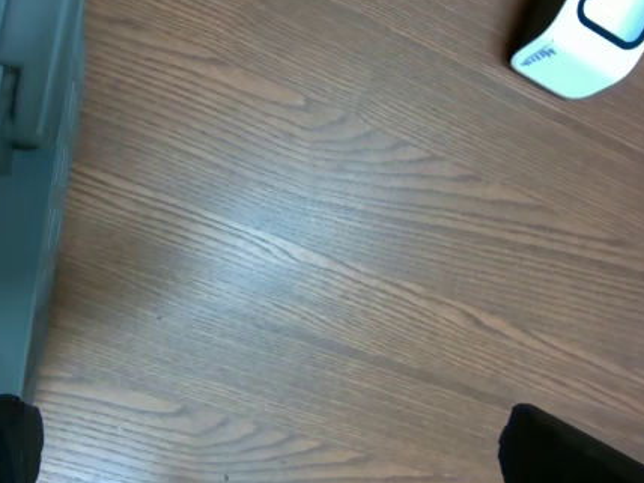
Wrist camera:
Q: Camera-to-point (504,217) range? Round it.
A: 0.50 meters
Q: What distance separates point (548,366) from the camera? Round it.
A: 0.52 meters
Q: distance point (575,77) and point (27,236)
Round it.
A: 0.49 meters
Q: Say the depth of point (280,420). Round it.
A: 0.43 meters
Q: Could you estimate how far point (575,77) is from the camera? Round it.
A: 0.47 meters
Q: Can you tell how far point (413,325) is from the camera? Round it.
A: 0.47 meters
